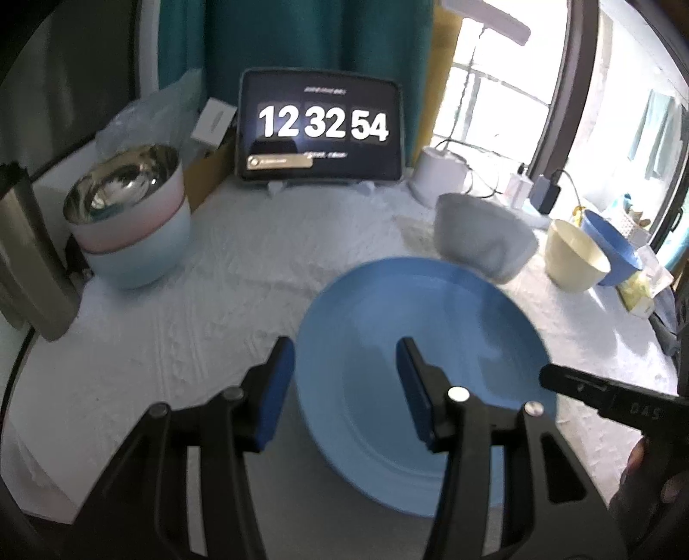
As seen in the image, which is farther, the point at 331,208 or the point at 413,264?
the point at 331,208

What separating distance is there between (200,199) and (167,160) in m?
0.113

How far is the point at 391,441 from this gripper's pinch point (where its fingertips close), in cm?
6.9

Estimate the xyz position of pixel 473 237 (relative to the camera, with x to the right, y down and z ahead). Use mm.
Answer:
(111, -35, 205)

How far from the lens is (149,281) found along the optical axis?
18.6 centimetres

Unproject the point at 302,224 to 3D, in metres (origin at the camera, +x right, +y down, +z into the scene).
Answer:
(-0.046, -0.061, 0.296)

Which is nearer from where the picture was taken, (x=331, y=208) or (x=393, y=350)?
(x=393, y=350)

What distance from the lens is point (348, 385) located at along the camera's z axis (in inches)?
6.06

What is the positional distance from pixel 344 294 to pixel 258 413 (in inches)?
4.81

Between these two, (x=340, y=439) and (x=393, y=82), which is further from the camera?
(x=393, y=82)

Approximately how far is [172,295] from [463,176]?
0.435 meters

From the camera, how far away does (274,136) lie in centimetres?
31.7

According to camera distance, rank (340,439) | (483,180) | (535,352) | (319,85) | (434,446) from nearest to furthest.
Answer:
(434,446), (340,439), (535,352), (319,85), (483,180)

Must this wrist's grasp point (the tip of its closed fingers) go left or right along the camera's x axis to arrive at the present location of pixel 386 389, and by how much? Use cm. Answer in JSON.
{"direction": "right", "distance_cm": 2.8}

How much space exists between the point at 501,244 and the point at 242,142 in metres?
0.332

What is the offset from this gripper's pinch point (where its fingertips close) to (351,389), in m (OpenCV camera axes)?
(0.006, 0.034, 0.022)

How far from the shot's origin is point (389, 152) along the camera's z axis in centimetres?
36.7

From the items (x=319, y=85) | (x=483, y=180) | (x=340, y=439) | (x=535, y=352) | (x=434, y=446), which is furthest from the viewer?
(x=483, y=180)

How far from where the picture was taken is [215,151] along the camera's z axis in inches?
10.83

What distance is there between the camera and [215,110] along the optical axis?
8.79 inches

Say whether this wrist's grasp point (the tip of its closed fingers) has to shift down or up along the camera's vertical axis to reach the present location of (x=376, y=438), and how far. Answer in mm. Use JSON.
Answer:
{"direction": "down", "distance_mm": 60}

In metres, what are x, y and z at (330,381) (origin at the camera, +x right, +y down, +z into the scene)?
(-0.008, 0.061, 0.146)

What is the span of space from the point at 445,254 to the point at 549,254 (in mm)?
200

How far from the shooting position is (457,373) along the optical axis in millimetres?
173

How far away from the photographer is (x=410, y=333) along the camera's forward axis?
0.193 meters

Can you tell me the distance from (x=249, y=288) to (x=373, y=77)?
1.183 ft

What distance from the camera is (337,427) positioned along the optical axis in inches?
4.94
